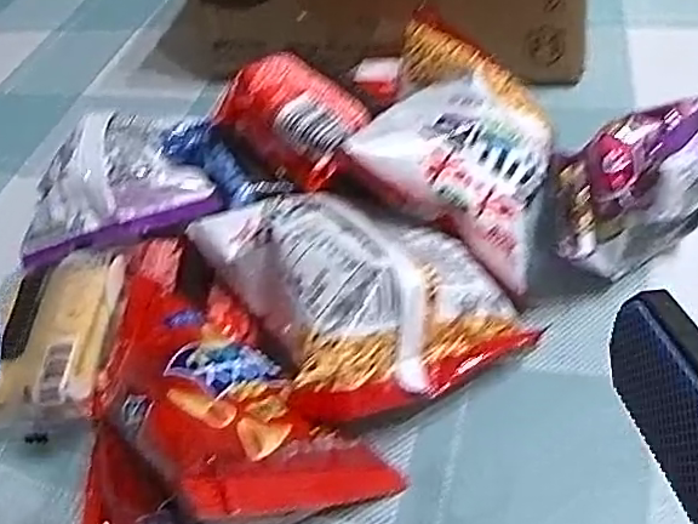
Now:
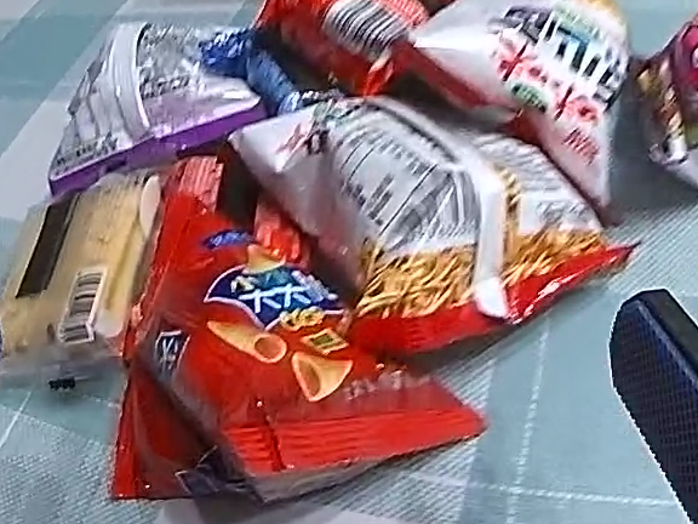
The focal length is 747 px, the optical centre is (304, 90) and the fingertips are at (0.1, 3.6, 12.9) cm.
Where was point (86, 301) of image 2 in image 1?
[58, 366]
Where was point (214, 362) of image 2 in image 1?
[174, 423]
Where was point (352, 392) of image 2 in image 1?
[290, 452]
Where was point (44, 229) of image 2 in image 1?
[18, 300]
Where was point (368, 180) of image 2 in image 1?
[307, 272]
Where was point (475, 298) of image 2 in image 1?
[398, 375]
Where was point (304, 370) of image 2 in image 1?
[248, 434]
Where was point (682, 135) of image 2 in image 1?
[592, 231]
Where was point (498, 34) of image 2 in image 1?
[428, 141]
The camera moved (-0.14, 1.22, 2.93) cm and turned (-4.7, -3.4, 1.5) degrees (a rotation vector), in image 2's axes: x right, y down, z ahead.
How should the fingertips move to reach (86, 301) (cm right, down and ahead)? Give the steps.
Same point in image 1: (58, 366)
Lens distortion: too large to triangulate
Estimated depth ≈ 20.2 cm
Right of the camera ≈ -6.3 cm
Down from the camera ≈ 6.0 cm
Offset = (right, down, depth) − fingertips = (-6.3, 6.0, 20.2) − (0.1, 3.6, 12.9) = (-6.4, 2.4, 7.3) cm
Between the fingers? no
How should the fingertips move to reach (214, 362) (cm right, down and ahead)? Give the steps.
Same point in image 1: (174, 423)
Lens distortion: too large to triangulate
Estimated depth ≈ 13.8 cm
Right of the camera ≈ -1.8 cm
Down from the camera ≈ 5.3 cm
Offset = (right, down, depth) − fingertips = (-1.8, 5.3, 13.8) − (0.1, 3.6, 12.9) = (-1.9, 1.7, 0.9) cm
Between the fingers? no
